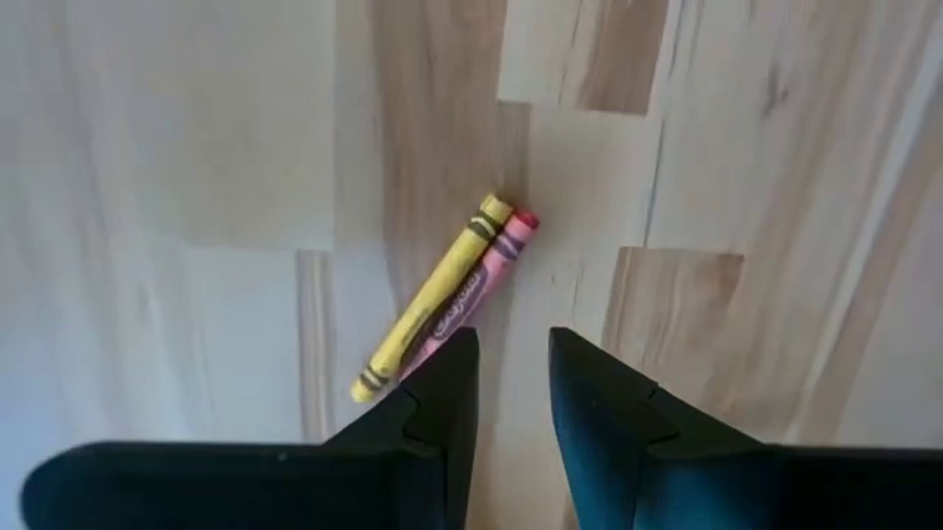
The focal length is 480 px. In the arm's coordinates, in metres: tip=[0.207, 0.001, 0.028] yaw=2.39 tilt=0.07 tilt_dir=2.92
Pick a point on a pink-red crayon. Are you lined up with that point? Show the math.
Pink-red crayon: at (501, 258)
Where the gripper would land: (498, 289)
Offset right in the picture ≈ 0.000 m
Offset up in the picture ≈ 0.011 m
Picture right, in the arm's axes = (cos(yaw), sin(yaw)) = (cos(2.39), sin(2.39)) = (-0.731, 0.683)
Picture up, in the arm's axes = (-sin(yaw), cos(yaw)) = (-0.683, -0.731)
Move = offset right × picture right + offset up × picture up = 0.000 × (-0.731, 0.683) + 0.011 × (-0.683, -0.731) = (-0.008, -0.008) m
New position = tip + move = (0.207, 0.001) + (-0.008, -0.008) = (0.199, -0.007) m
Length of the move = √((-0.008)² + (-0.008)²) = 0.011 m
Lined up (within 0.02 m)? 0.011 < 0.02, so yes
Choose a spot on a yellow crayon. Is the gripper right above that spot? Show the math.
Yellow crayon: at (432, 299)
Where the gripper would land: (498, 289)
Offset right in the picture ≈ -0.021 m
Offset up in the picture ≈ -0.001 m
Picture right, in the arm's axes = (cos(yaw), sin(yaw)) = (cos(2.39), sin(2.39)) = (-0.731, 0.683)
Picture up, in the arm's axes = (-sin(yaw), cos(yaw)) = (-0.683, -0.731)
Move = offset right × picture right + offset up × picture up = -0.021 × (-0.731, 0.683) + (-0.001) × (-0.683, -0.731) = (0.016, -0.014) m
New position = tip + move = (0.207, 0.001) + (0.016, -0.014) = (0.223, -0.013) m
Length of the move = √(0.016² + (-0.014)²) = 0.021 m
Lined up (within 0.02 m)? 0.021 ≥ 0.02, so no
